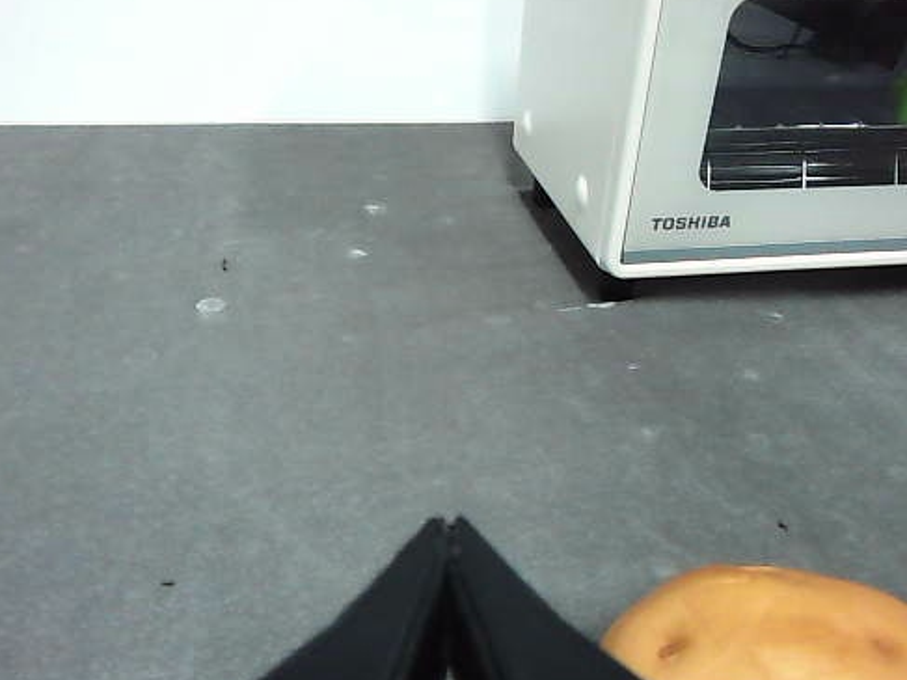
Input: How far to go forward till I'm level with the round orange-brown potato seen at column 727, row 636?
a. 56 mm
b. 26 mm
c. 38 mm
Output: a.
Input: State whether the round orange-brown potato appears left or right of the gripper.
a. left
b. right
Output: b.
Input: Which way, up or down in its own camera frame, should the end effector shift to point directly at the round orange-brown potato?
a. down
b. up
Output: a.
